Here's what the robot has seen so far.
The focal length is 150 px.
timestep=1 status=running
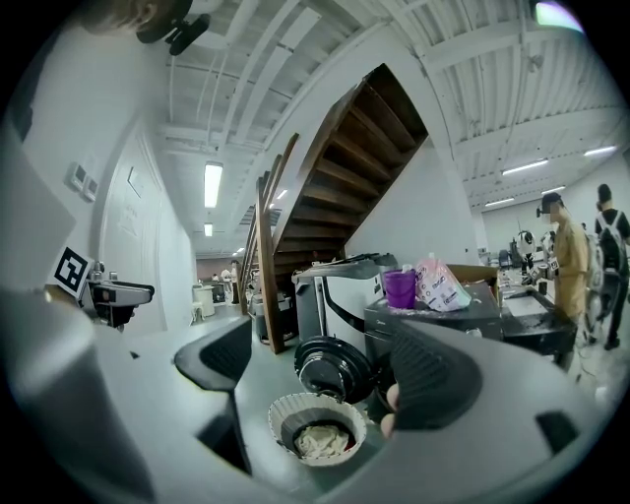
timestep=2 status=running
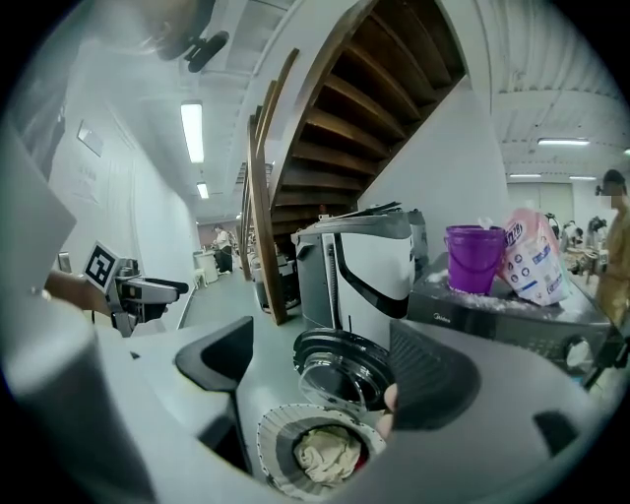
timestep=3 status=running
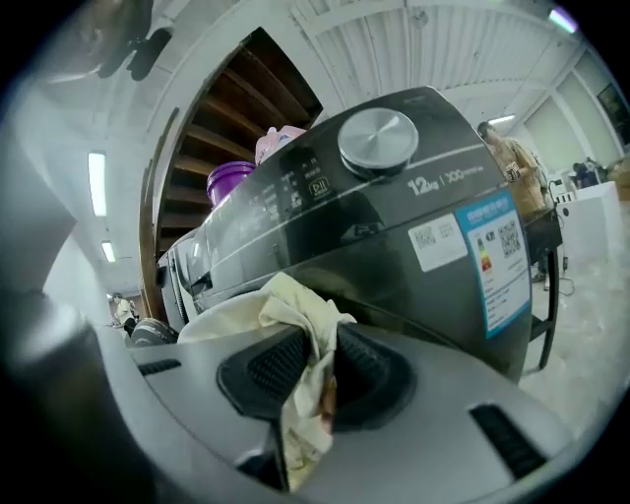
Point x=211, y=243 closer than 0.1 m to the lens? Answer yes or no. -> No
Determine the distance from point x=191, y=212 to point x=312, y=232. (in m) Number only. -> 1.77
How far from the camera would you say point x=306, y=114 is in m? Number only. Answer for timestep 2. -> 0.76
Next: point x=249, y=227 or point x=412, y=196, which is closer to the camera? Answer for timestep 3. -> point x=412, y=196
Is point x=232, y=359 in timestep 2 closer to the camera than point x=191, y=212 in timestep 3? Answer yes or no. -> Yes
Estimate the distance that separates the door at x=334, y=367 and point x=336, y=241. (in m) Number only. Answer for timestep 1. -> 2.07
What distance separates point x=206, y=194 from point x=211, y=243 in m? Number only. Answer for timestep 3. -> 1.51
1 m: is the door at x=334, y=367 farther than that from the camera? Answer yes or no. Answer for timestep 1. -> No
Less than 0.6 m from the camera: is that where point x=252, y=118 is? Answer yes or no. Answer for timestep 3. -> No
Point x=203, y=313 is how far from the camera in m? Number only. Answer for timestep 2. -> 1.85
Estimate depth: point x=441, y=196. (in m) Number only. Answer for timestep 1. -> 1.45
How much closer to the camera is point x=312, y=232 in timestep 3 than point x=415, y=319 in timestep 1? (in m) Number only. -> 0.37
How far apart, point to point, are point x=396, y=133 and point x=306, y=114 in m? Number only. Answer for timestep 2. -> 1.00
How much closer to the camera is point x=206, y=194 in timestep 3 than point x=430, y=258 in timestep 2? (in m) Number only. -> 0.21
